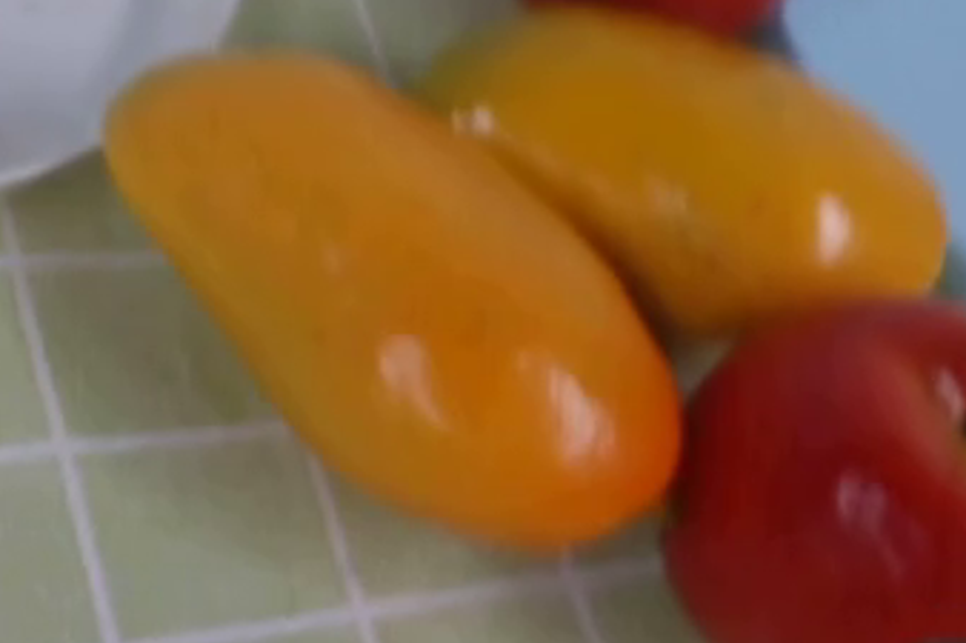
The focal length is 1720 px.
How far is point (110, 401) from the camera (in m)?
0.319
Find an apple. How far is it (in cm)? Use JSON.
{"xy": [895, 487], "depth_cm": 29.2}
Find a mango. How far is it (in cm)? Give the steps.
Pixel: (452, 350)
Endpoints: (188, 60), (617, 528)
Span in the image = √((617 - 188)² + (528 - 60)²) = 635 px
True span ≈ 11.2 cm
Depth = focal length × true span / span in the image = 1720 × 11.2 / 635 = 30.3 cm
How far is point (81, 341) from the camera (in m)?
0.323
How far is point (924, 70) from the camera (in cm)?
47.6
